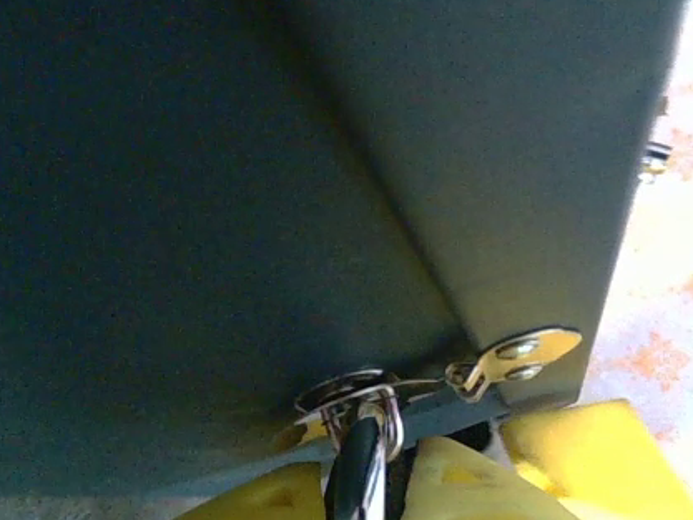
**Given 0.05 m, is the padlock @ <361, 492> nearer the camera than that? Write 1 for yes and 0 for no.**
0

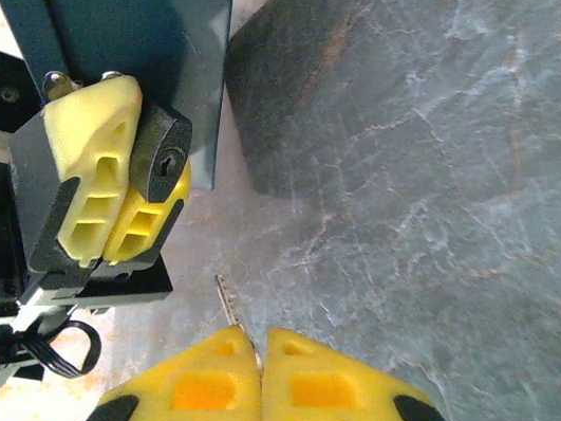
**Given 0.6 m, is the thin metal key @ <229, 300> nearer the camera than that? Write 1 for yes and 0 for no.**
1

